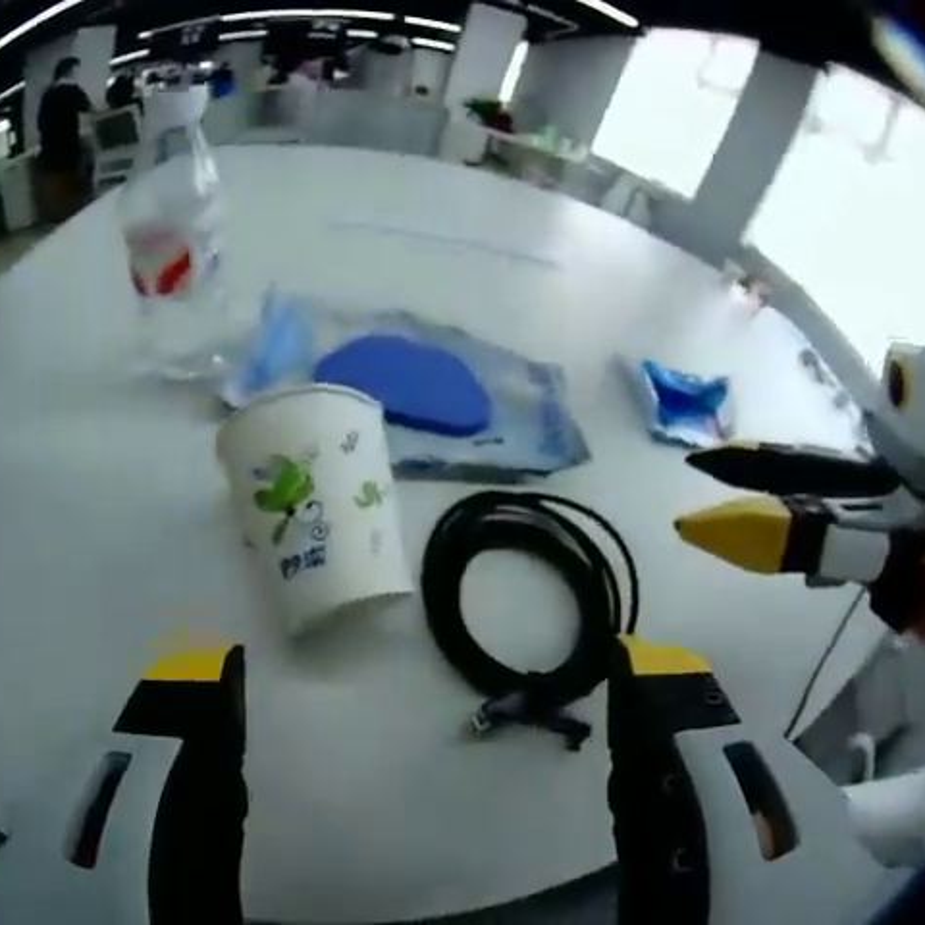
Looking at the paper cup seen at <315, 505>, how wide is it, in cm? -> About 6.1cm
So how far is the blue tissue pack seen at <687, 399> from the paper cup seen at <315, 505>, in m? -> About 0.344m
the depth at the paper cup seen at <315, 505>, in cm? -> About 13.3cm
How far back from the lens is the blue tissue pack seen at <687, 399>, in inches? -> About 12.2in
